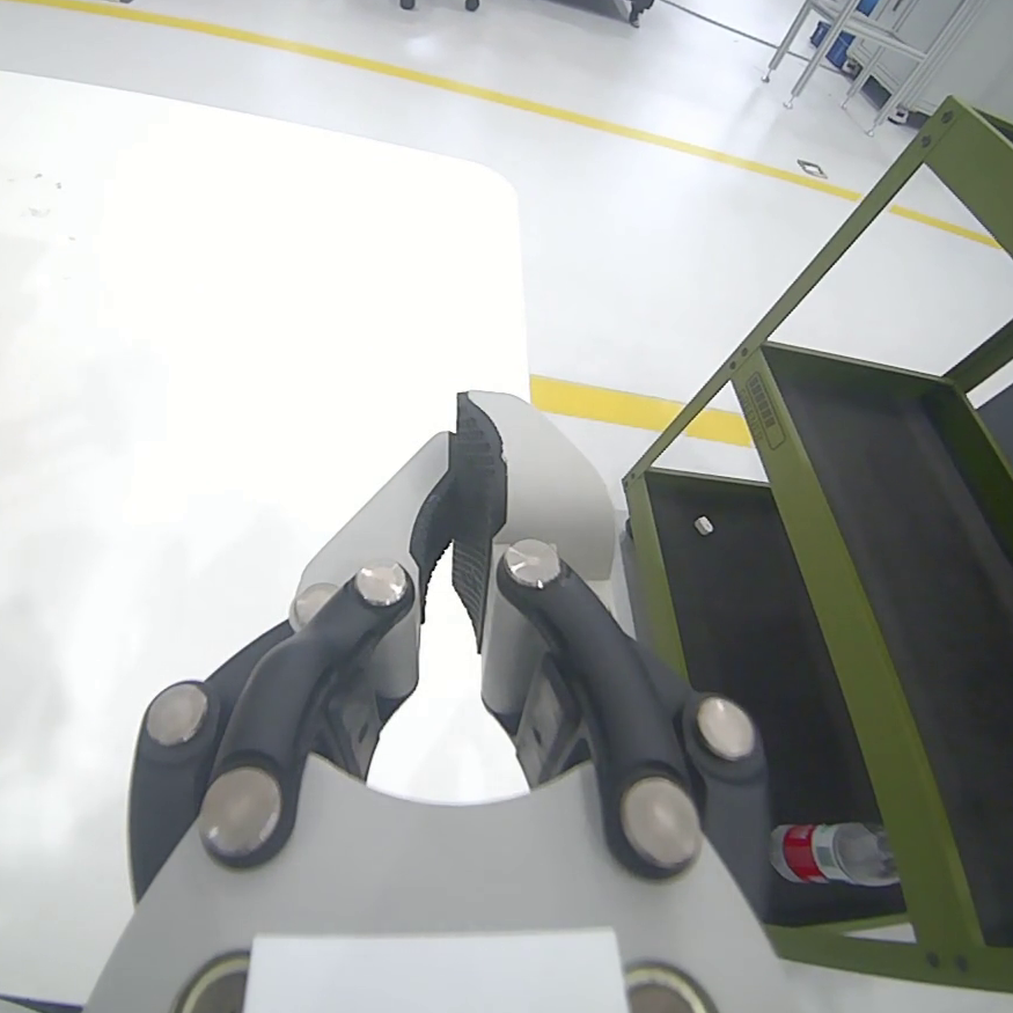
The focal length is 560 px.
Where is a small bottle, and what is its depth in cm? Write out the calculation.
Position in the image: (831, 852)
Endpoints: (835, 824), (835, 883)
Apparent size = 883 - 824 = 59 px
True size ≈ 6.5 cm
Distance = focal length × true size / apparent size = 560 × 6.5 / 59 = 61.7 cm
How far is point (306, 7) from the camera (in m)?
2.179
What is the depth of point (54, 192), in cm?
40.2
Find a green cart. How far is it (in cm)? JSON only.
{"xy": [901, 542], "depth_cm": 63.0}
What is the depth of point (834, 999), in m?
0.699
